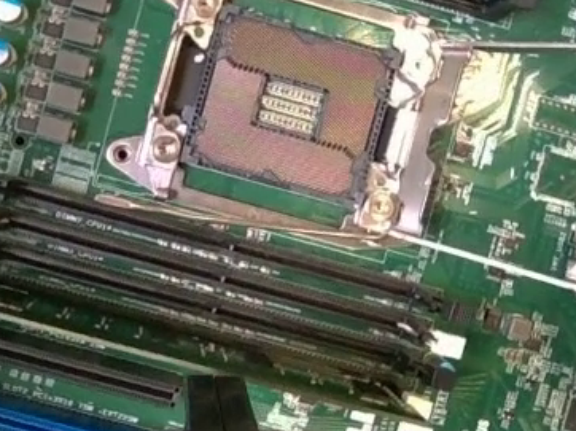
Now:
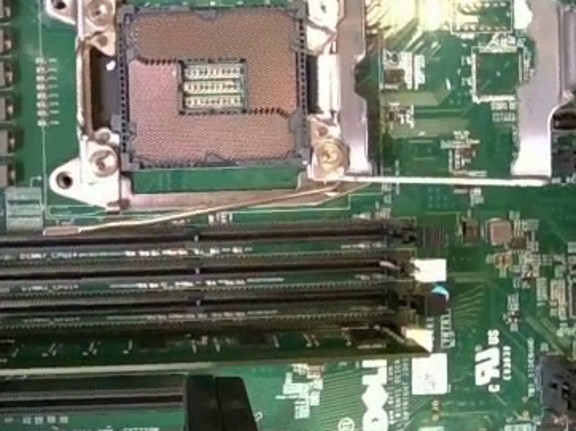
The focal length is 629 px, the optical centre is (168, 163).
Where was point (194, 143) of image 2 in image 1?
[256, 157]
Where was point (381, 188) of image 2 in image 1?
[419, 252]
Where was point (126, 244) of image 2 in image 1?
[162, 232]
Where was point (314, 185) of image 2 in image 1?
[357, 230]
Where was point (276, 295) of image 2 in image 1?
[289, 324]
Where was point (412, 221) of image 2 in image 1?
[440, 293]
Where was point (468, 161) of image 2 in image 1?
[509, 252]
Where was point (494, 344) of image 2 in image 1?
out of view
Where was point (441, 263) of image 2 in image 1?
[460, 341]
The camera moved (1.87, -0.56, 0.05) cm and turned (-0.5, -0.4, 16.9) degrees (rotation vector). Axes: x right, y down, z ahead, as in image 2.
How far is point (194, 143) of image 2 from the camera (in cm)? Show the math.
In image 1: (256, 157)
Lens distortion: small
Corrected for the turn = (256, 157) rotated by (0.5, 0.4, -16.9) degrees = (254, 126)
Parallax in x = 254 - 194 = 60 px
Pixels from centre = 254 - 168 = 86 px
Depth = (focal length * move right - pixels from centre * move ahead) / parallax = (629 * 1.87 - 86 * 0.05) / 60 = (1176.23 - 4.3) / 60 = 1171.93 / 60 = 19.5 cm
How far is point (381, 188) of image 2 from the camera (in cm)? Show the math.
In image 1: (419, 252)
Lens distortion: small
Corrected for the turn = (419, 252) rotated by (0.5, 0.4, -16.9) degrees = (438, 169)
Parallax in x = 438 - 381 = 57 px
Pixels from centre = 438 - 168 = 270 px
Depth = (focal length * move right - pixels from centre * move ahead) / parallax = (629 * 1.87 - 270 * 0.05) / 57 = (1176.23 - 13.5) / 57 = 1162.73 / 57 = 20.4 cm
